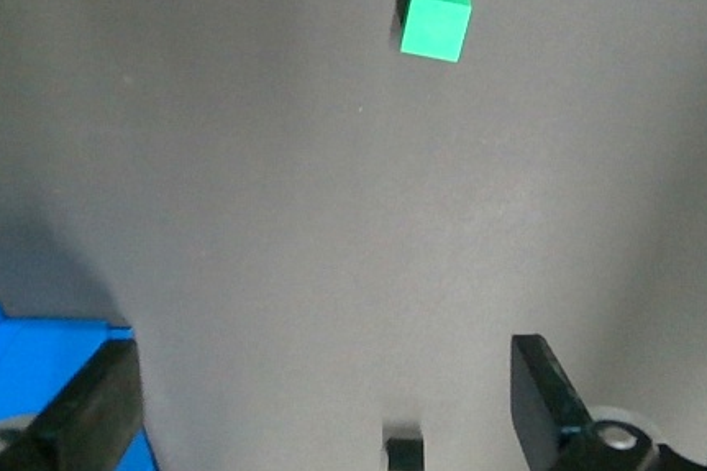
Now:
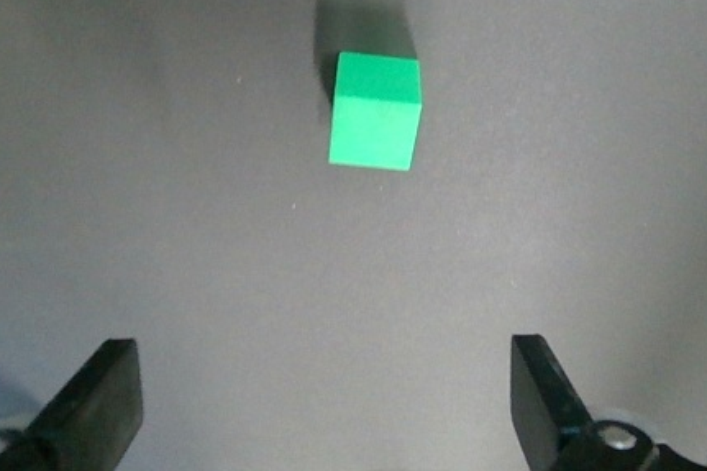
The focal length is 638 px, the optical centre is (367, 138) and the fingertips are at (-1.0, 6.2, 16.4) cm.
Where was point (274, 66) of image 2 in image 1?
out of view
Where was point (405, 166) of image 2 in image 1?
[455, 58]
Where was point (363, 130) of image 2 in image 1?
[425, 24]
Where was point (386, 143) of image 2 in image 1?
[442, 36]
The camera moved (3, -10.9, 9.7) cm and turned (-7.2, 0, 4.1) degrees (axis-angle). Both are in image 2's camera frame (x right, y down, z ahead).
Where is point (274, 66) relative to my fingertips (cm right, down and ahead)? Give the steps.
Match in image 1: out of view, so can't triangulate
Depth by eye ≈ 28.2 cm
Right of the camera = (x - centre x) × depth / focal length = (274 - 367) × 28.2 / 638 = -4.1 cm
Down from the camera = (y - centre y) × depth / focal length = (66 - 138) × 28.2 / 638 = -3.2 cm
Offset = (right, down, depth) - fingertips = (-4.1, -3.2, 28.2) - (-1.0, 6.2, 16.4) = (-3.1, -9.4, 11.8) cm
Would the fingertips close on that exact spot? no
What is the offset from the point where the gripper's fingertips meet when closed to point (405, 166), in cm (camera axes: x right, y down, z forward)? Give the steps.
Match in image 1: (455, 58)
Lens distortion: small
Corrected for the turn = (455, 58) rotated by (7.2, 0, -4.1) degrees = (448, -31)
Shift in y = -31 - 166 = -197 px
Pixels from centre = -31 - 138 = -169 px
Depth = (focal length × move down - pixels from centre × move ahead) / shift = (638 × (-10.9) - (-169) × 9.7) / (-197) = (-6954.2 - (-1639.3)) / (-197) = -5314.9 / (-197) = 27.0 cm
Right of the camera = (x - centre x) × depth / focal length = (405 - 367) × 27.0 / 638 = 1.6 cm
Down from the camera = (y - centre y) × depth / focal length = (166 - 138) × 27.0 / 638 = 1.2 cm
Offset = (right, down, depth) - fingertips = (1.6, 1.2, 27.0) - (-1.0, 6.2, 16.4) = (2.6, -5.0, 10.6) cm
Would the fingertips close on that exact spot? no
